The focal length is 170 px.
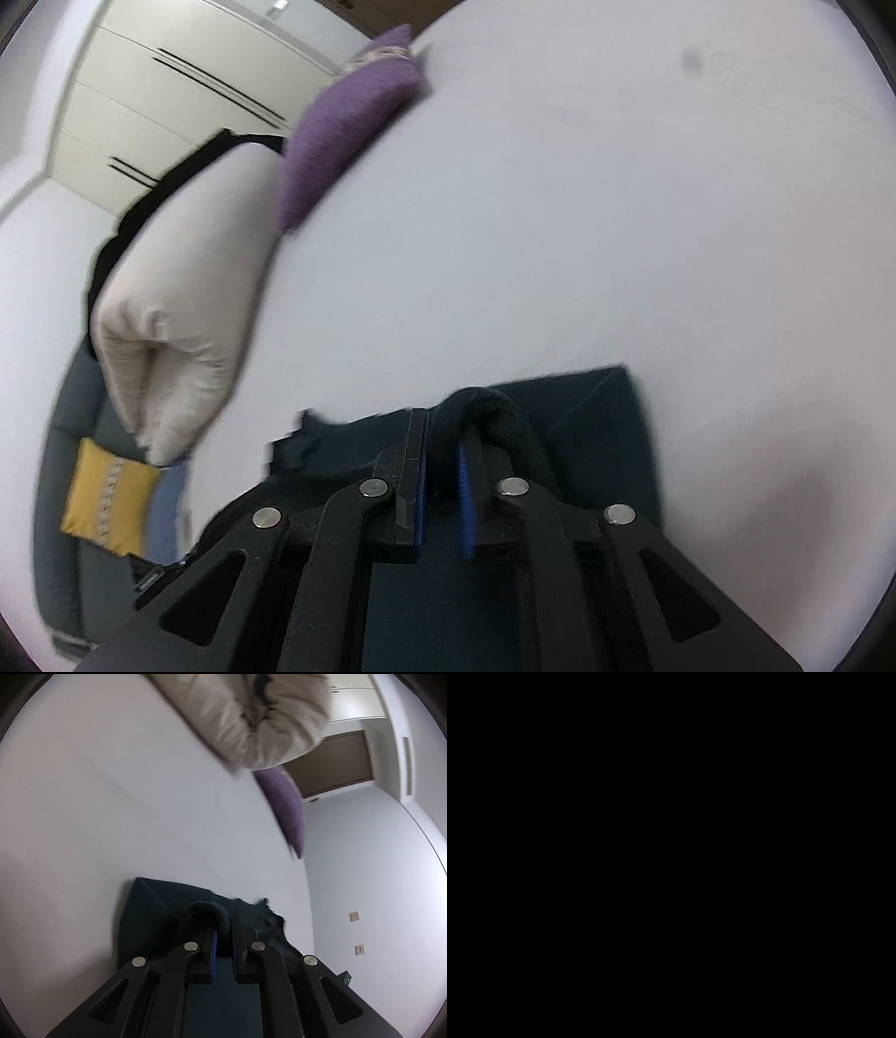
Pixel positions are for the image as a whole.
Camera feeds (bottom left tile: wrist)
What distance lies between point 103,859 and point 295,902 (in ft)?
1.902

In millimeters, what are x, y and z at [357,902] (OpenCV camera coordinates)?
(1319, 375, 1272)

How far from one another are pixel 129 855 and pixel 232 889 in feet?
0.486

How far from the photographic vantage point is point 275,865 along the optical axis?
44.4 cm

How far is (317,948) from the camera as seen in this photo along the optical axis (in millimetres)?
1277

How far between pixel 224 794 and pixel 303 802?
2.889 meters

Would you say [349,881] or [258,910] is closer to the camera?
[258,910]

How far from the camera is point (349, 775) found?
1.988 meters

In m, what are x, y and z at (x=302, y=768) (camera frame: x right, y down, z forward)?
(1.243, -1.522, 2.195)

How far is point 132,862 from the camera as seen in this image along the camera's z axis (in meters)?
0.119

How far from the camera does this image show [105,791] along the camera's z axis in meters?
0.105

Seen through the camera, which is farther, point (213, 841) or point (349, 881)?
point (349, 881)

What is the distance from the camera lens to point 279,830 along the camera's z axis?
0.661 m

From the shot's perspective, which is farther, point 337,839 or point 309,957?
point 337,839

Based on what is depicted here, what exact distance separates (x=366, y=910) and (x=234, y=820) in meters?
1.692

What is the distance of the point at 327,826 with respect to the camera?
2055mm

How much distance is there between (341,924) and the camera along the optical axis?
49.96 inches

